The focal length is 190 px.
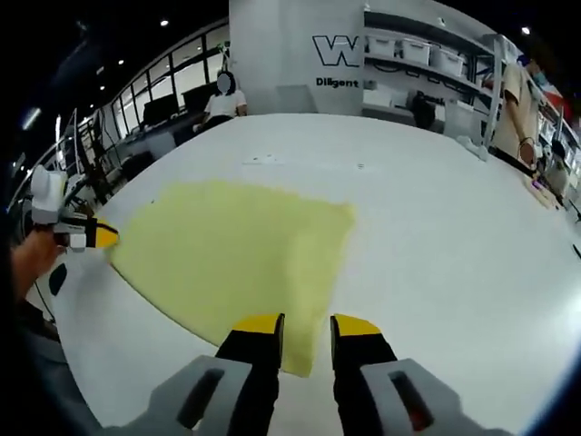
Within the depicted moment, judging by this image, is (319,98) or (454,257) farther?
(319,98)

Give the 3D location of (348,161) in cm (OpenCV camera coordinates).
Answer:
(9.5, -13.8, 37.4)

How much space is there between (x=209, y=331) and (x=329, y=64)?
2641 millimetres

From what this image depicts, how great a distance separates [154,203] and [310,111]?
1.888 meters

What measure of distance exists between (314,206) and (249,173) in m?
0.170

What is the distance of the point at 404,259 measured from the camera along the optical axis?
0.626ft

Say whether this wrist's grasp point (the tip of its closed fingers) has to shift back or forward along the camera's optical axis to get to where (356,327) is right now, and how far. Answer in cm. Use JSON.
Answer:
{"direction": "back", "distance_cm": 4.0}

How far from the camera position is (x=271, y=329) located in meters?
0.087

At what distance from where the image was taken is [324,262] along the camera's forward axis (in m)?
0.194

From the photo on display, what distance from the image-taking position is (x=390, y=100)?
4.601ft

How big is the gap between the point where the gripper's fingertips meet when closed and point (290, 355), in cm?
5.0

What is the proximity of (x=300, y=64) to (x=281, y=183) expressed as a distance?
2.437m

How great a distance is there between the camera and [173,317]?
0.148m

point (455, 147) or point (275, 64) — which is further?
point (275, 64)

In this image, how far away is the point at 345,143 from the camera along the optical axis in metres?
0.463

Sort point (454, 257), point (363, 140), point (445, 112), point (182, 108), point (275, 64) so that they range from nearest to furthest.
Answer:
point (454, 257) → point (363, 140) → point (445, 112) → point (275, 64) → point (182, 108)

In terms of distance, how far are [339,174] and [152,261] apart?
1.084 ft

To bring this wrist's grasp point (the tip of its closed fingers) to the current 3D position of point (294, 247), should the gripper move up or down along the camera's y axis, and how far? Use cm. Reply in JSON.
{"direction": "up", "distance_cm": 3.4}

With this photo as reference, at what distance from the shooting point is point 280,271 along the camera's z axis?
186 millimetres

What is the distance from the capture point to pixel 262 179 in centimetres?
33.1

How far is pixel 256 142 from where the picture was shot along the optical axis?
1.651 ft

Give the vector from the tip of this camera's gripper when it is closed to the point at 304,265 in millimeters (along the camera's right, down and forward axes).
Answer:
(-9, -17, 61)

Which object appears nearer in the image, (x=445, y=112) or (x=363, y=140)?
(x=363, y=140)

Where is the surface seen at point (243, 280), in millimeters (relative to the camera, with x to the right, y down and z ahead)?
(-59, 52, 180)

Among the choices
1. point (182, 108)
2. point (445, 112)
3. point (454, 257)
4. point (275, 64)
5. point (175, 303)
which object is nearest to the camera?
point (175, 303)

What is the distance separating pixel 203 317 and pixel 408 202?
31.3 centimetres

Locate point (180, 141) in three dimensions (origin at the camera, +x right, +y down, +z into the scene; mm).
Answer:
(-1321, -935, 1609)
